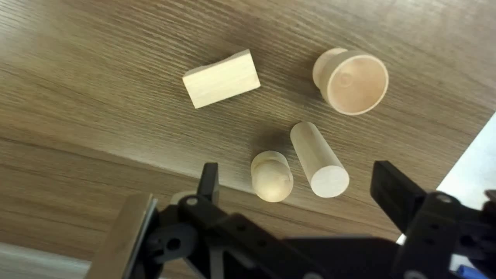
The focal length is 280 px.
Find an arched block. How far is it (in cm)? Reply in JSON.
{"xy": [222, 80], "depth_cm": 24.8}
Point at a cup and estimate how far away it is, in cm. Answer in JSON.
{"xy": [355, 83], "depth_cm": 23.9}
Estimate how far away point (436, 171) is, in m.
0.331
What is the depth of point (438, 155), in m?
0.321
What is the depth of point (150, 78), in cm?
27.8
